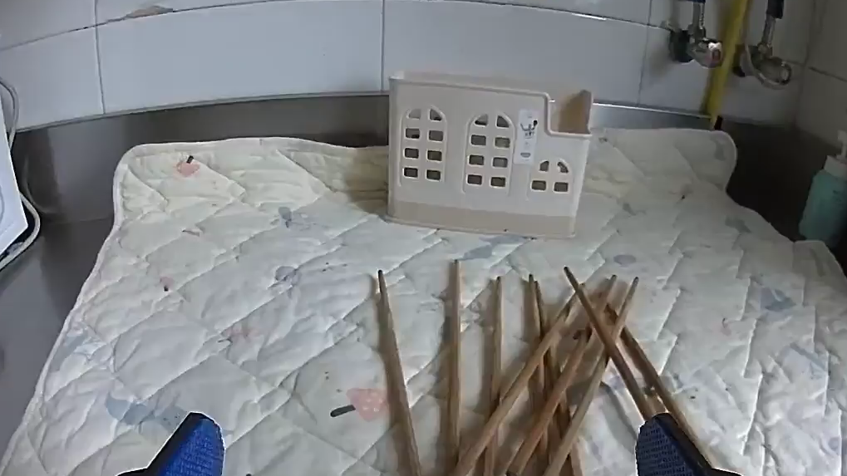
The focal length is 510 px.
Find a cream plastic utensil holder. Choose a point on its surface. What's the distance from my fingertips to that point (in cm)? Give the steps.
Where the fingertips would meet: pixel (430, 408), depth ~ 13.1 cm
Cream plastic utensil holder: pixel (483, 154), depth ~ 46.3 cm
Ahead = object depth - fingertip depth = 46.3 - 13.1 = 33.2 cm
Right of the fingertips ~ 4.8 cm
Down from the fingertips ~ -14.5 cm
Distance = sqrt(ahead**2 + right**2 + down**2) = sqrt(33.2**2 + 4.8**2 + (-14.5)**2) = 36.5 cm
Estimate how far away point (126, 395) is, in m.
0.28
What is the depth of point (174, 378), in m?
0.30
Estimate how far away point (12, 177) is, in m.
0.42
